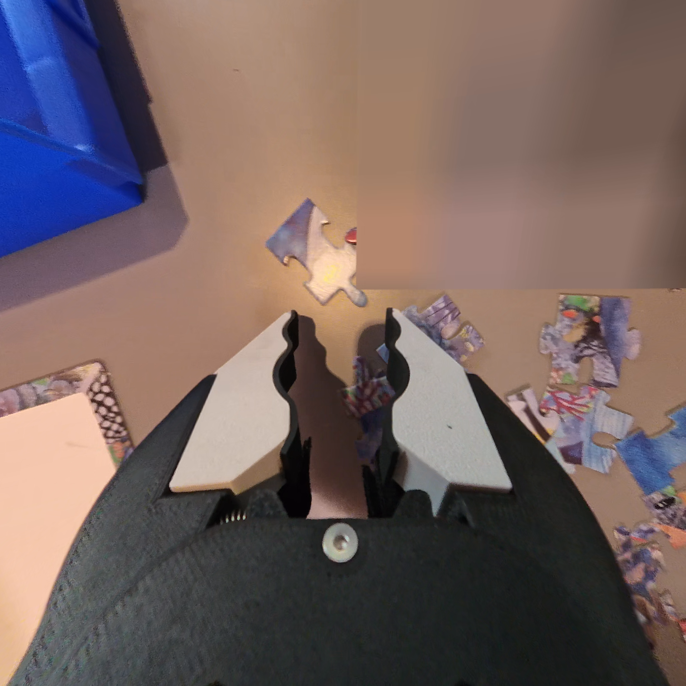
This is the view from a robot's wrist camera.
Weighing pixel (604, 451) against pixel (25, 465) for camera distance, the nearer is pixel (604, 451).
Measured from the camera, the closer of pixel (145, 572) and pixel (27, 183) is pixel (145, 572).
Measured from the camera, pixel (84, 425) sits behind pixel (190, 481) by 0.111 metres.
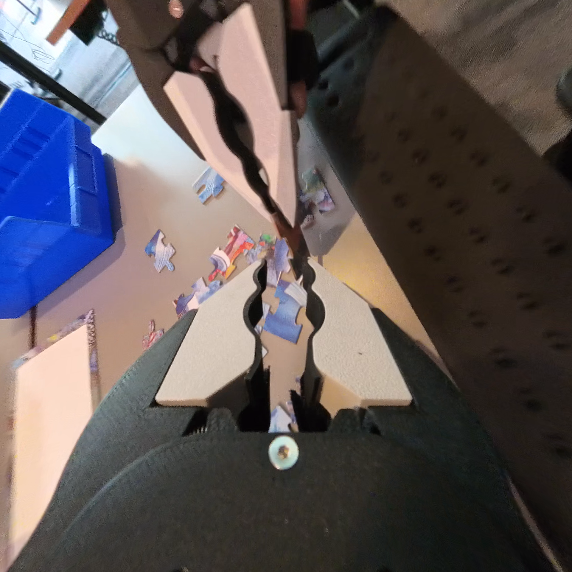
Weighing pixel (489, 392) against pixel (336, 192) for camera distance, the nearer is pixel (489, 392).
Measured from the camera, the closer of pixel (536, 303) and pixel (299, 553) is pixel (299, 553).
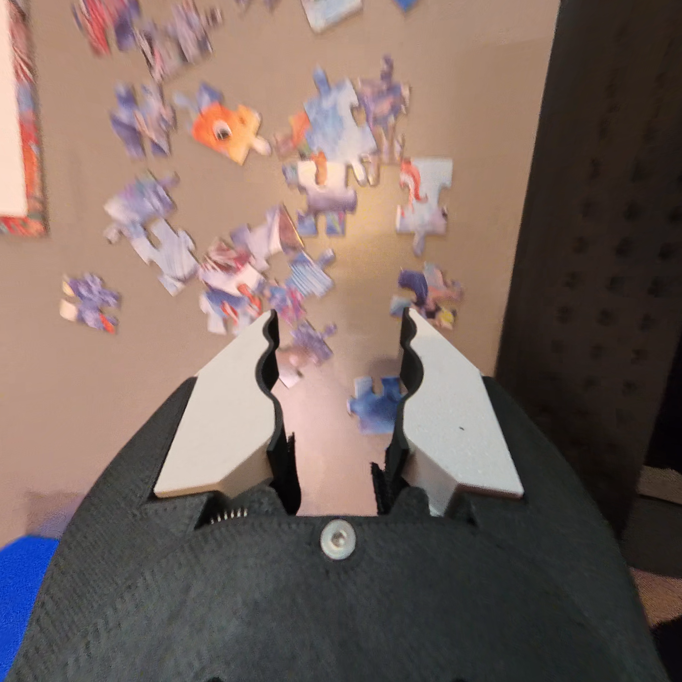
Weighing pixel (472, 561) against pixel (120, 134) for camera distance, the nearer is pixel (472, 561).
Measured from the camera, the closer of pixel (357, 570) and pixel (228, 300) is pixel (357, 570).
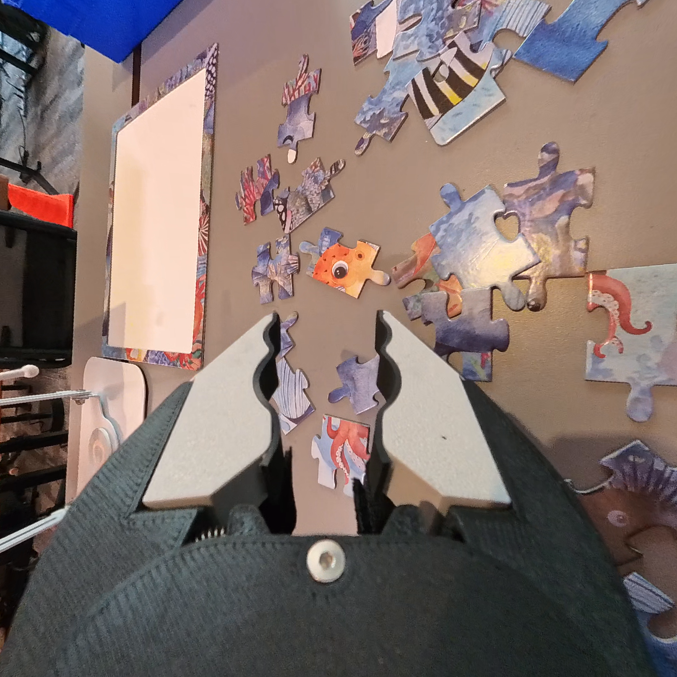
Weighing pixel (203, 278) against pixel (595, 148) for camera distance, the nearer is pixel (595, 148).
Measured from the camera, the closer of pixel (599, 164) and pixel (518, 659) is pixel (518, 659).
